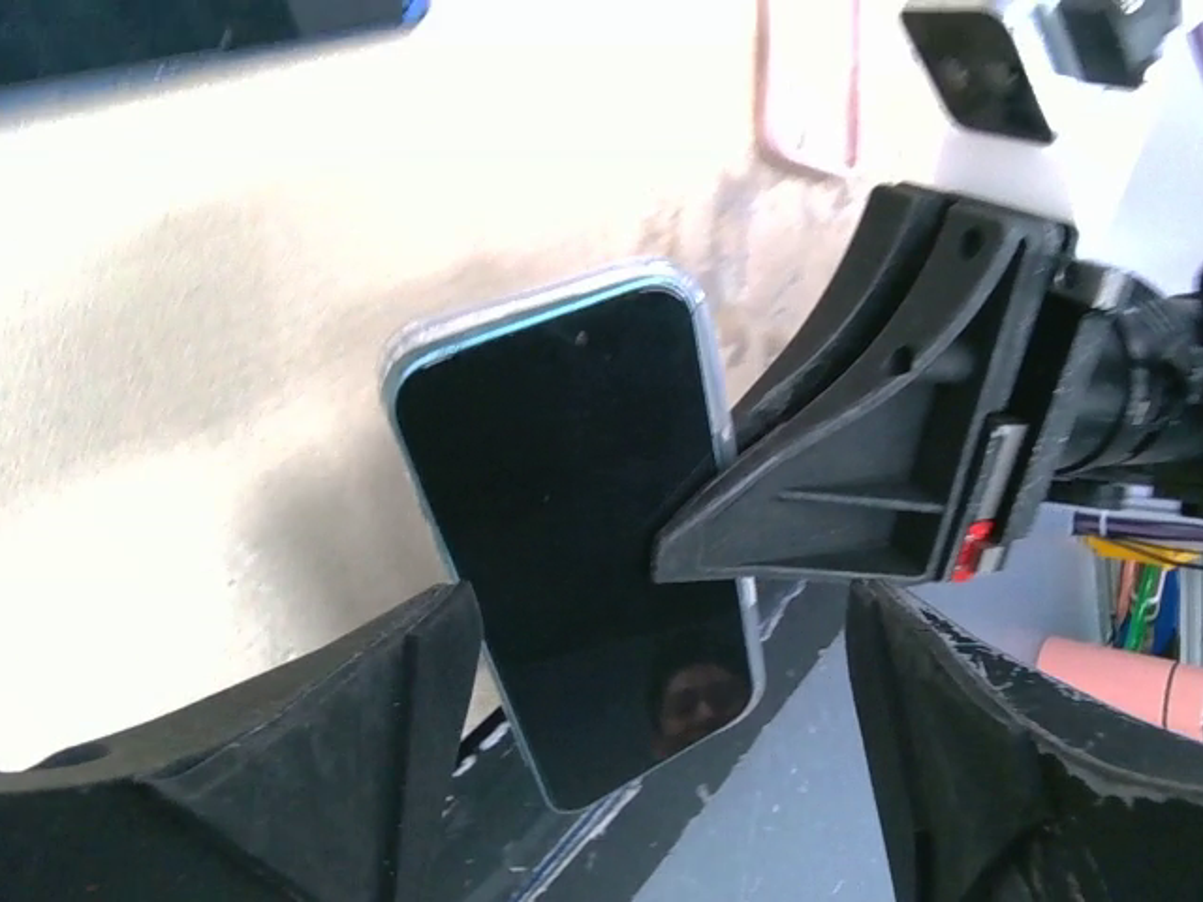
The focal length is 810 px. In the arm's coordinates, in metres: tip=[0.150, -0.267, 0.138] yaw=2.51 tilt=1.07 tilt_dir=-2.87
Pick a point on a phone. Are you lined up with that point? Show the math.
Phone: pixel (553, 393)
Where the gripper would land if lowered vertically: (491, 555)
Error right in the picture: about 0.006 m
Error up in the picture: about 0.036 m
Picture right, in the arm's axes = (cos(yaw), sin(yaw)) = (cos(2.51), sin(2.51)) = (-0.807, 0.590)
Picture up, in the arm's axes = (-sin(yaw), cos(yaw)) = (-0.590, -0.807)
Move = error right * picture right + error up * picture up = 0.006 * (-0.807, 0.590) + 0.036 * (-0.590, -0.807) = (-0.026, -0.026) m
New position = tip + move = (0.150, -0.267) + (-0.026, -0.026) = (0.124, -0.293) m
Distance to move = sqrt((-0.026)^2 + (-0.026)^2) = 0.037 m
Lined up (within 0.02 m)? 0.037 >= 0.02, so no
